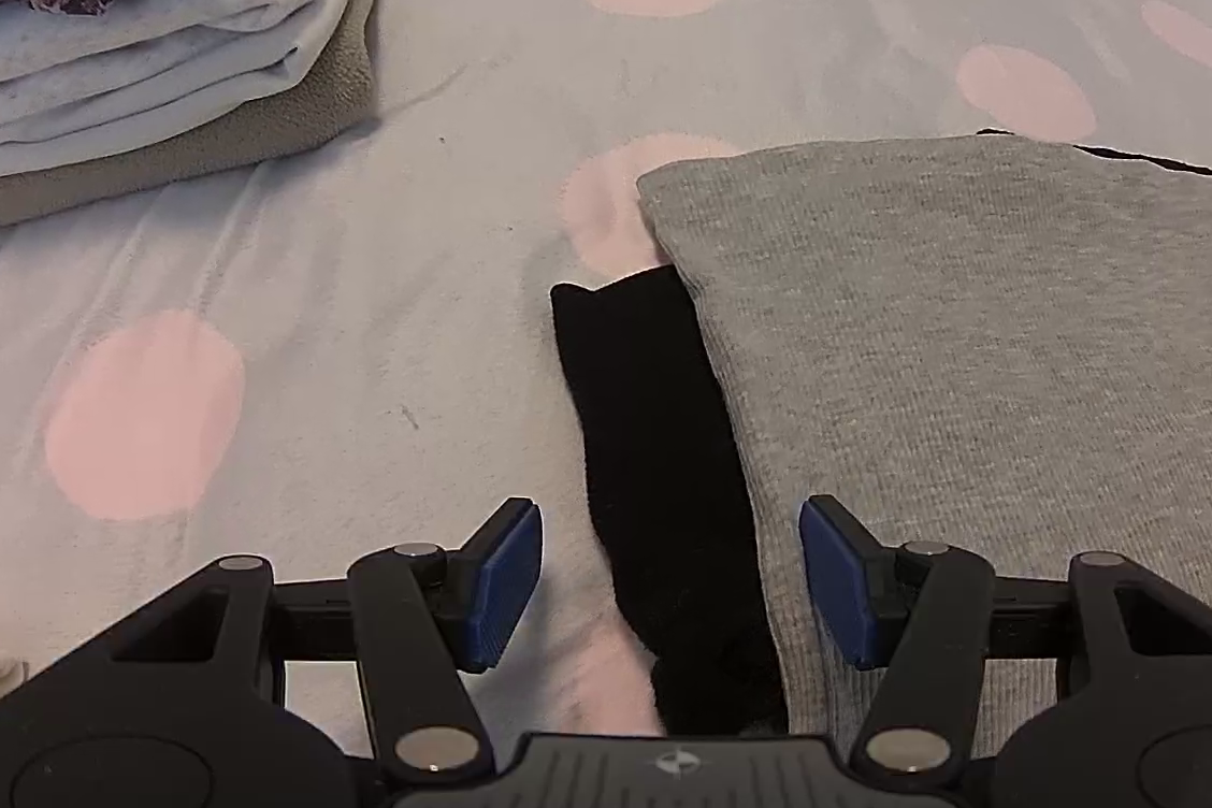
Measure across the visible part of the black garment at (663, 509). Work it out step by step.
Physical span ≈ 3.8 cm
Edge pixels: (593, 523), (746, 493)
Apparent span = √((746 − 593)² + (523 − 493)²) = 156 px
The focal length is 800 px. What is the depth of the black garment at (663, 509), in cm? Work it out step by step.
Distance = focal length × physical span / apparent span = 800 × 3.8 / 156 = 19.5 cm
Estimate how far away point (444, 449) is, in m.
0.204
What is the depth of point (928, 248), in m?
0.252
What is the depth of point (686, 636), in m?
0.172
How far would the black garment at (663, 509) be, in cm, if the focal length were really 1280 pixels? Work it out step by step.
Distance = focal length × physical span / apparent span = 1280 × 3.8 / 156 = 31.2 cm
